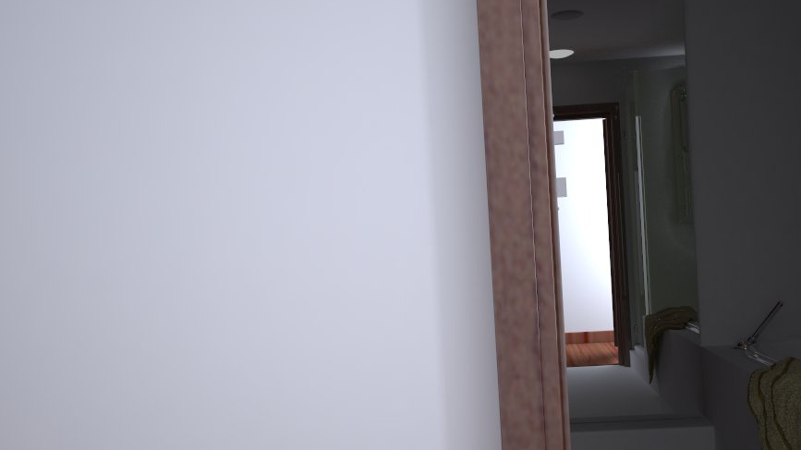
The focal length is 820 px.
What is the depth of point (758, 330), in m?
3.492
